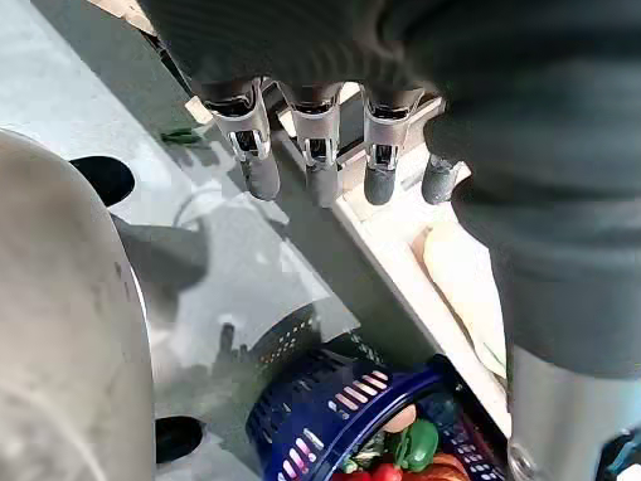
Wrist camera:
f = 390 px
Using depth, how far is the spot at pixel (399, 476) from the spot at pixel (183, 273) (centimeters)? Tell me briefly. About 45.6 centimeters, straight-line.
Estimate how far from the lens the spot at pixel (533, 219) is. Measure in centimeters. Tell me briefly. Depth: 5.8 centimeters.
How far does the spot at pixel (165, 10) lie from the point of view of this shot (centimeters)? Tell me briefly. I'd say 7.9 centimeters.
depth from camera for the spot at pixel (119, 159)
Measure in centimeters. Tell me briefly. About 61.3 centimeters from the camera.
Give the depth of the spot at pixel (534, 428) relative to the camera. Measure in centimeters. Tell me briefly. 7.7 centimeters, roughly.
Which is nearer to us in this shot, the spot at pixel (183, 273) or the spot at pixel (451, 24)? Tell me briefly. It's the spot at pixel (451, 24).
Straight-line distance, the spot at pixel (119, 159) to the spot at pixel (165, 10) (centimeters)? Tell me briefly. Best guess: 59.7 centimeters.
